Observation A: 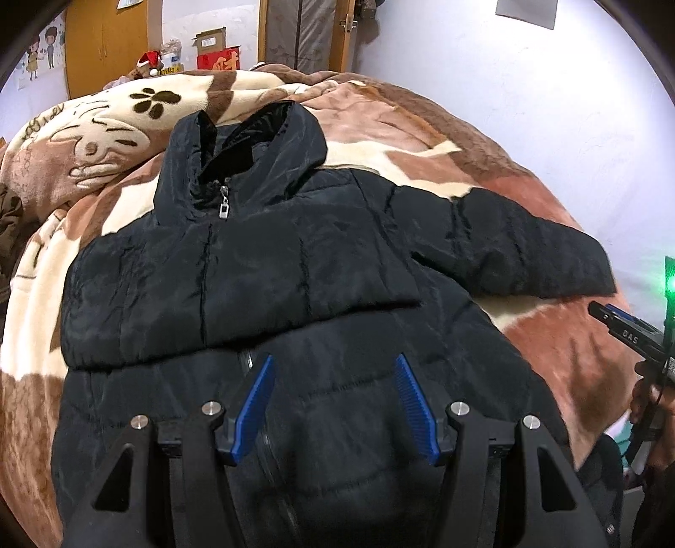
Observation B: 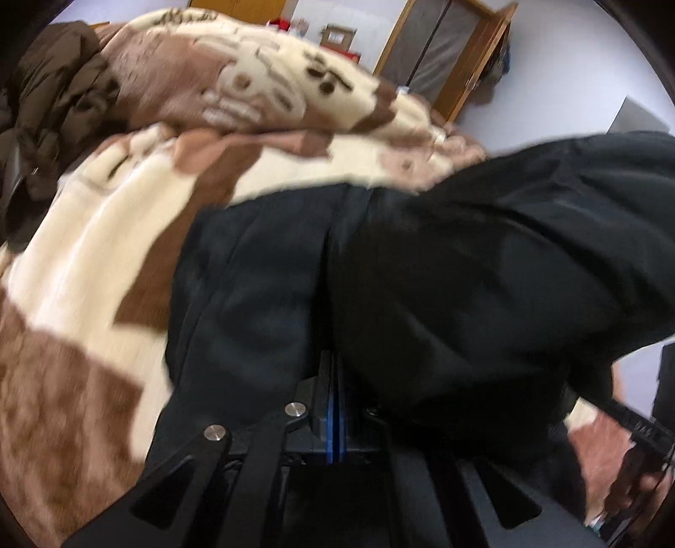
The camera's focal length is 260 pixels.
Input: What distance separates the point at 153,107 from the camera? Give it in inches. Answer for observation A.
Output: ~14.3 in
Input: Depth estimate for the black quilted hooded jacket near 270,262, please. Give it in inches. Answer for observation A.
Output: ~9.1 in
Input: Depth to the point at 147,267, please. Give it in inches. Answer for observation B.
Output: ~8.0 in
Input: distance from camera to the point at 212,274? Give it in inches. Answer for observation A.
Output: ~8.6 in
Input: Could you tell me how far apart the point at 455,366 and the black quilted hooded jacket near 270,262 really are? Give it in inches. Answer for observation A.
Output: ~7.5 in
